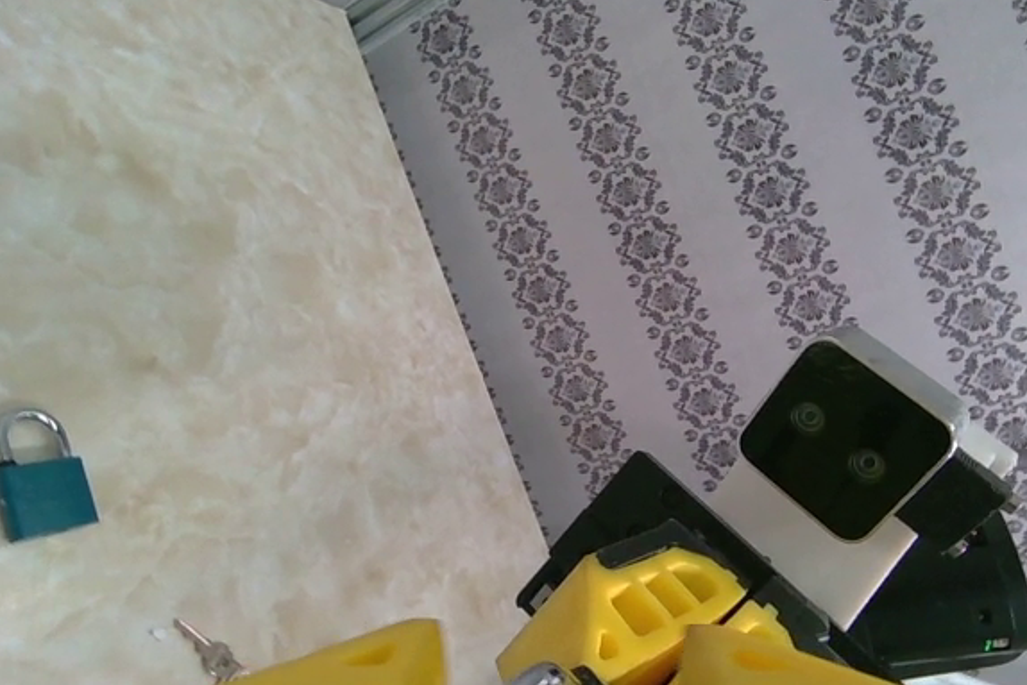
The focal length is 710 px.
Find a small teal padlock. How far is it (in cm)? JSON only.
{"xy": [45, 494], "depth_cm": 32.7}
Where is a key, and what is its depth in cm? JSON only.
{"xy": [220, 664], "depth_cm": 39.0}
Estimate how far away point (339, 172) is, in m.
0.65
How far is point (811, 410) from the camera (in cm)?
18.2
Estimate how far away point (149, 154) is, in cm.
45.8
